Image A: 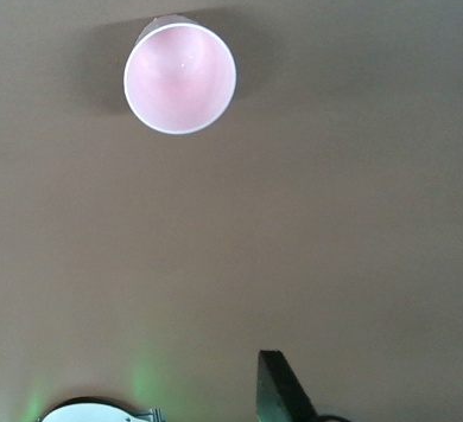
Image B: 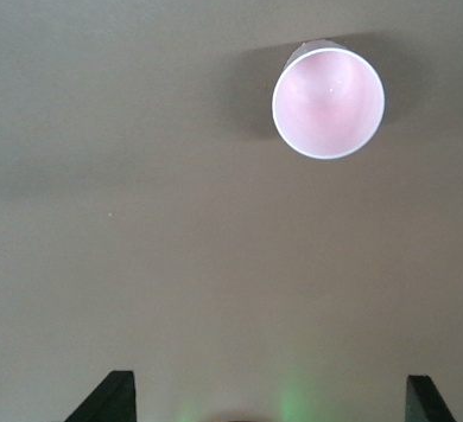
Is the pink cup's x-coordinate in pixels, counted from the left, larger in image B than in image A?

Yes

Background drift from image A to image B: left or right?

Right

